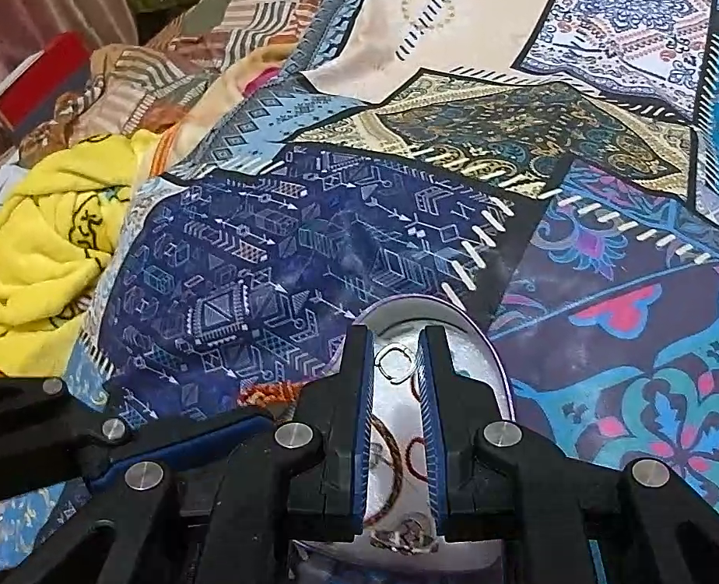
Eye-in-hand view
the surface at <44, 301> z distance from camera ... 37.5 centimetres
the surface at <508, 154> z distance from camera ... 23.2 centimetres
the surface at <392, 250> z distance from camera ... 20.8 centimetres
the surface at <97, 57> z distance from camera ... 80.5 centimetres
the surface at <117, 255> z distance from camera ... 30.1 centimetres
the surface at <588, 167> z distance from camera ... 22.6 centimetres
